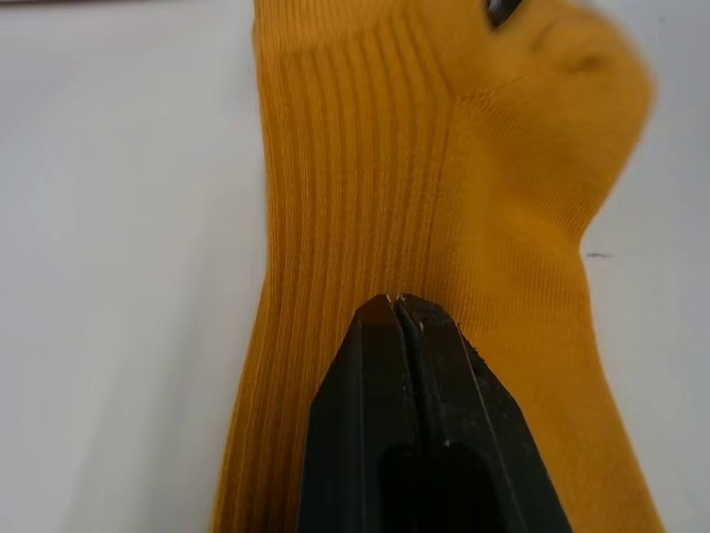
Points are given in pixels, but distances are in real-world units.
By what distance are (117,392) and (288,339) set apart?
5.8cm

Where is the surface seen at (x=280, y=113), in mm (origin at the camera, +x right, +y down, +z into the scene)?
(-20, -40, 115)

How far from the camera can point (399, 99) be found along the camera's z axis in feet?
0.362

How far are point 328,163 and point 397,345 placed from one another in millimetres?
56

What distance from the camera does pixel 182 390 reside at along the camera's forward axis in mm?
109

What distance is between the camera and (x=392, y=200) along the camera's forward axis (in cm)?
10.6

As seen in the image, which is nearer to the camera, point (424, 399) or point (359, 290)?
point (424, 399)

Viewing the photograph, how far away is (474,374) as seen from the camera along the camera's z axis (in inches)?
2.66

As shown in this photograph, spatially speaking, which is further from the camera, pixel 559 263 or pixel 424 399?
pixel 559 263

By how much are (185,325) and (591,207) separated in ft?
0.366

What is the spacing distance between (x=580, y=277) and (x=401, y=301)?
0.165 ft

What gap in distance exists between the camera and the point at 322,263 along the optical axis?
0.103 m

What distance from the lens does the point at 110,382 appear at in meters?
0.121

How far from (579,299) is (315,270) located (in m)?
0.063

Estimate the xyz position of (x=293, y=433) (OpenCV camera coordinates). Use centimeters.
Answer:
(-1.2, 3.3, 8.5)

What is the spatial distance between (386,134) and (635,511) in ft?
0.312

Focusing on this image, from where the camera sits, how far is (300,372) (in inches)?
3.65

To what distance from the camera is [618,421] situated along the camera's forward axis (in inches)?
3.55

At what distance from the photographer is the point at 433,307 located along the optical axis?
82 mm

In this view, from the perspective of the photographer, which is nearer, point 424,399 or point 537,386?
point 424,399

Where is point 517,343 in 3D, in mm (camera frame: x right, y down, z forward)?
(36, 18, 96)
